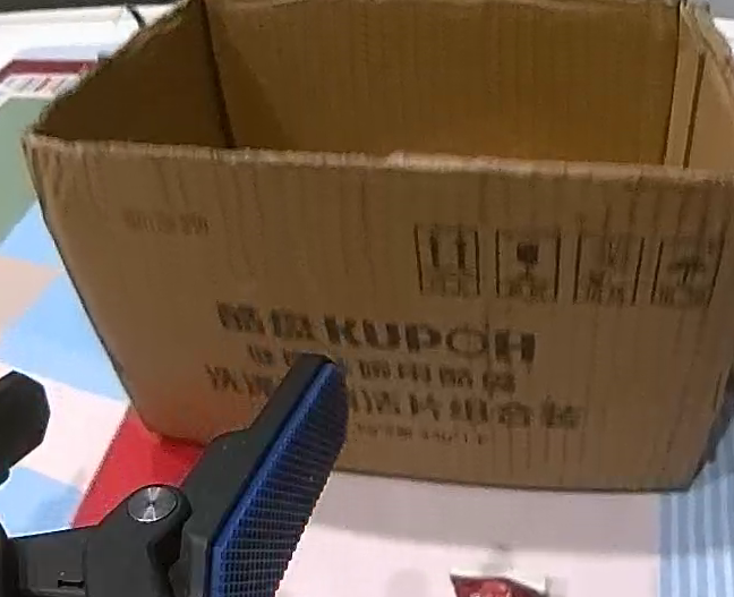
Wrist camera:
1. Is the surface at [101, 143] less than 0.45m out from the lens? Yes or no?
Yes
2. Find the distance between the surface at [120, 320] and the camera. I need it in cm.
Around 24.6cm
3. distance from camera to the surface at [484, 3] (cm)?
Around 27.1cm
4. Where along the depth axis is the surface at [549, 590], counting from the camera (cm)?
Around 23.5cm
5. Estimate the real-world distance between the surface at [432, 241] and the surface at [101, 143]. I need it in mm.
Around 144mm
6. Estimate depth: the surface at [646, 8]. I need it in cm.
Around 25.2cm
